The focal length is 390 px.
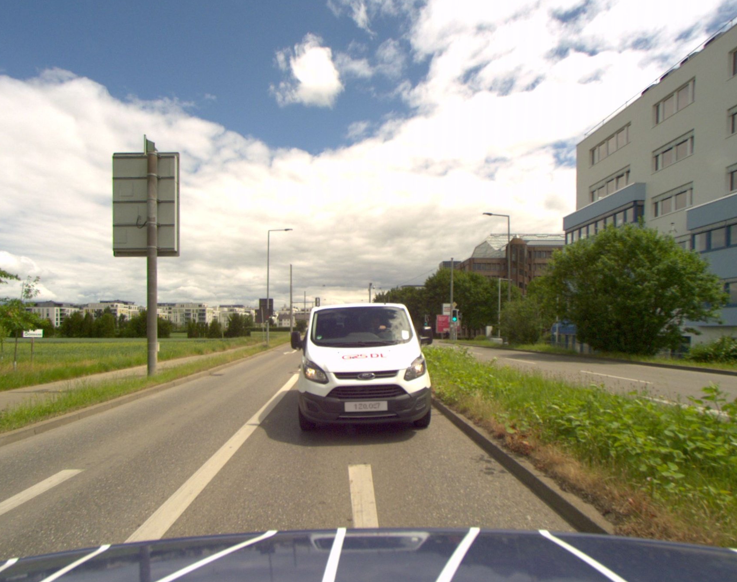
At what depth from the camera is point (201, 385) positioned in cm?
1150

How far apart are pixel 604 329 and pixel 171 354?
2729cm

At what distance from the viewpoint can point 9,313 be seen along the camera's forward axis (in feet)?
56.4

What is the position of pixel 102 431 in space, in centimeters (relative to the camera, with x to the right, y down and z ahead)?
(-460, 241, 626)

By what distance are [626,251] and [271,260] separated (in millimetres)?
25410

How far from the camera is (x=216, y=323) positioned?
225ft

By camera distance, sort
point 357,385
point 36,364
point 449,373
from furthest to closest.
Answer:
point 36,364 → point 449,373 → point 357,385

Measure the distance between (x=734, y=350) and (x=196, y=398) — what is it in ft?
75.4

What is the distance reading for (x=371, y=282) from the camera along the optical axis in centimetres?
4223

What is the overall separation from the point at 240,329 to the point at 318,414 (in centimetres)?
6706

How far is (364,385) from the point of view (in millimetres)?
5029

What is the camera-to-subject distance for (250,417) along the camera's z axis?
283 inches

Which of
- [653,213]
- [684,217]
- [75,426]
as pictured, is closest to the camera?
[75,426]

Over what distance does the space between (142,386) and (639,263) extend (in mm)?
18772

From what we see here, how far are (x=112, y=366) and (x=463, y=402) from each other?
20959 mm

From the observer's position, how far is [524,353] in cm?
2350

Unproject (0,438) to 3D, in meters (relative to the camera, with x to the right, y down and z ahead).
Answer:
(-5.48, 2.18, 5.29)

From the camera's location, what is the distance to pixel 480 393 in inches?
274

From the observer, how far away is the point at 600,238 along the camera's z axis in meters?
18.7

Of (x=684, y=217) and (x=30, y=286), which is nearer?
(x=30, y=286)

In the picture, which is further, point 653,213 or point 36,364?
point 653,213

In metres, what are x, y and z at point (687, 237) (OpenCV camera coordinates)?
(22.76, -3.62, 30.52)

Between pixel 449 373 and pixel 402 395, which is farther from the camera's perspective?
pixel 449 373
